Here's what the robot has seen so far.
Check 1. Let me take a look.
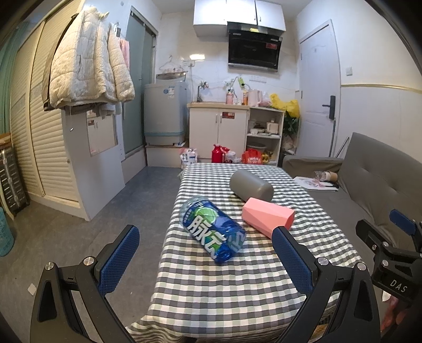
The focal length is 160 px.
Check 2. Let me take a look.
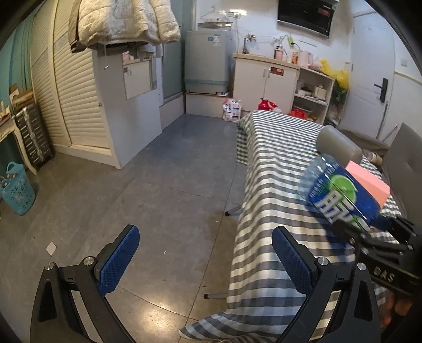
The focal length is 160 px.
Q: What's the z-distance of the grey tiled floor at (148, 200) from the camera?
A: 0.85 metres
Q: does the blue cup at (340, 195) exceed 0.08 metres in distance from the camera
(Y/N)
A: Y
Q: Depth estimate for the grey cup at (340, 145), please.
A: 0.23 metres
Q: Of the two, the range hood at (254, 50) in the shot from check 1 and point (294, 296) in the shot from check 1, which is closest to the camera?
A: point (294, 296) in the shot from check 1
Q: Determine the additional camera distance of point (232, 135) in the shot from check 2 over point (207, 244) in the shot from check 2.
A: 0.80 metres
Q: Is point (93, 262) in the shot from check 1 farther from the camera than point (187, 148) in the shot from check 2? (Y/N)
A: N
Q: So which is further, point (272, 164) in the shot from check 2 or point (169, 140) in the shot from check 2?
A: point (169, 140) in the shot from check 2
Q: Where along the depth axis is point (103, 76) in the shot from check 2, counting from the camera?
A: 0.64 metres
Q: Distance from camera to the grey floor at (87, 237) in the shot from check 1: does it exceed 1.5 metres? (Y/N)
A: N
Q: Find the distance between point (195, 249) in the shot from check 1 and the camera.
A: 0.26 metres
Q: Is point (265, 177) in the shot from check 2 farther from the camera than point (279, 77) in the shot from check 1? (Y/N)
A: N
